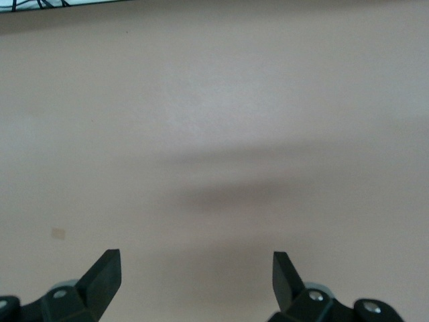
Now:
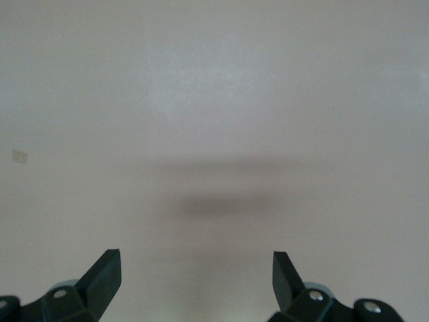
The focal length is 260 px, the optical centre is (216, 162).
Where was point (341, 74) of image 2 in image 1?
[364, 129]
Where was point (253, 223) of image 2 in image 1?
hidden
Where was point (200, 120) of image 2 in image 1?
[226, 186]
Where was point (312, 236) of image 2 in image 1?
[349, 289]
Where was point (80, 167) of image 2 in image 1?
[115, 239]
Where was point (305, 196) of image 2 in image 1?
[338, 250]
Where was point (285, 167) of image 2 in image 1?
[315, 223]
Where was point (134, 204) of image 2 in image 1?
[169, 271]
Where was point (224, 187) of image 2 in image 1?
[256, 248]
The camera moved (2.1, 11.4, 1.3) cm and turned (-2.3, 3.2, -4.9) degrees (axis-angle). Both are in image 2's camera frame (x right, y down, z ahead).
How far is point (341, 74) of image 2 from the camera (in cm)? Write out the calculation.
In image 1: (364, 129)
Lens distortion: small
Corrected for the turn = (364, 129) rotated by (2.3, -3.2, 4.9) degrees = (349, 131)
Disparity in y = 131 - 74 = 57 px
Pixels from centre = 131 - 162 = -31 px
Depth = (focal length · move down - pixels from centre · move ahead) / disparity = (260 · 11.4 - (-31) · 1.3) / 57 = (2964 - (-40.3)) / 57 = 3004.3 / 57 = 52.7 cm
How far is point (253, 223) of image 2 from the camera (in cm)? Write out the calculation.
In image 1: hidden, so can't triangulate
Estimated depth ≈ 57.2 cm
